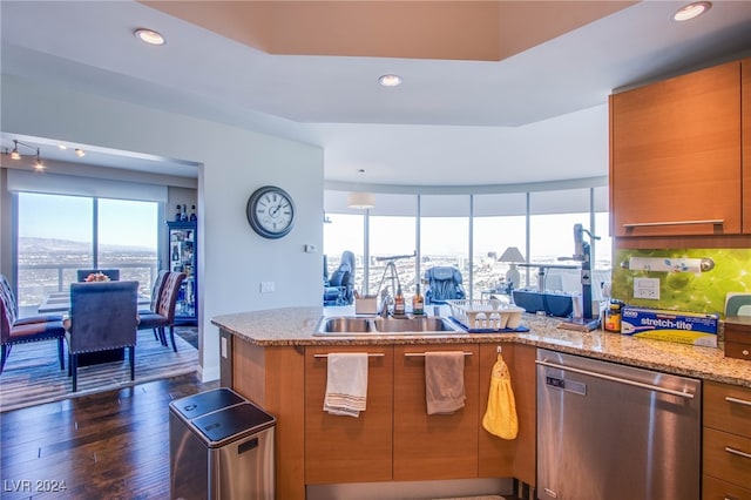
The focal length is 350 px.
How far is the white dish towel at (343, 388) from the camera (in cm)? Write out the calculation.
Edge pixels: (349, 352), (344, 415)
Real size ≈ 32.0 cm
Apparent size = √((349 - 344)² + (415 - 352)²) = 63 px
Depth = focal length × real size / apparent size = 350 × 32.0 / 63 = 177.8 cm
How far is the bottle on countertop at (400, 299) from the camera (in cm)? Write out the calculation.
Edge pixels: (399, 285), (399, 316)
Real size ≈ 20.8 cm
Apparent size = 316 - 285 = 31 px
Depth = focal length × real size / apparent size = 350 × 20.8 / 31 = 234.8 cm
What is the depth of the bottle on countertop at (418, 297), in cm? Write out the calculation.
Edge pixels: (417, 282), (418, 315)
Real size ≈ 22.1 cm
Apparent size = √((418 - 417)² + (315 - 282)²) = 33 px
Depth = focal length × real size / apparent size = 350 × 22.1 / 33 = 234.4 cm
